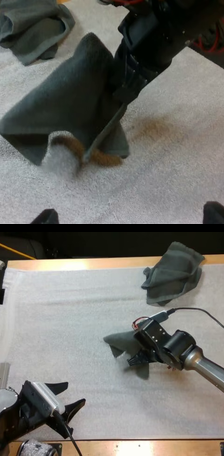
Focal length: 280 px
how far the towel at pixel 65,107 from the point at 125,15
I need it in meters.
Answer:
roughly 0.430 m
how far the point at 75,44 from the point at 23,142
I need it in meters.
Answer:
roughly 0.272 m
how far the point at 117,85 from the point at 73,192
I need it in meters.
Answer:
roughly 0.159 m
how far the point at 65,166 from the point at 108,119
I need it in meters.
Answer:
roughly 0.104 m
